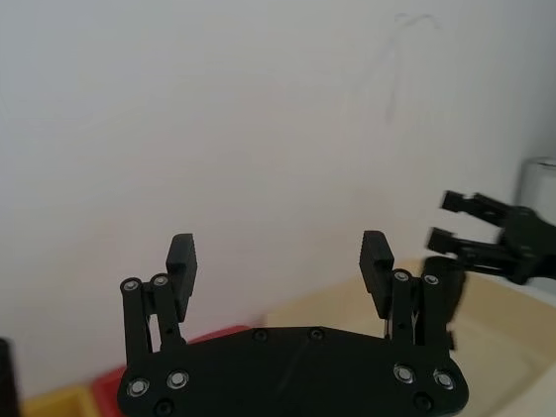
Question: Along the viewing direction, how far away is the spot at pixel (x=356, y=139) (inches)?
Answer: around 19.7 inches

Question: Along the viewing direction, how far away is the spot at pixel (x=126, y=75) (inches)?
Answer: around 12.5 inches

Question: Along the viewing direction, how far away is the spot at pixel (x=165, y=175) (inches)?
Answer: around 14.6 inches

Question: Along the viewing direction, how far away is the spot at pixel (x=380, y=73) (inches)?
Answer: around 19.2 inches

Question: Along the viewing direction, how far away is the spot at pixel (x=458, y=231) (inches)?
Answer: around 29.3 inches

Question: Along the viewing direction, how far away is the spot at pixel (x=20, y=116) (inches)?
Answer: around 11.3 inches

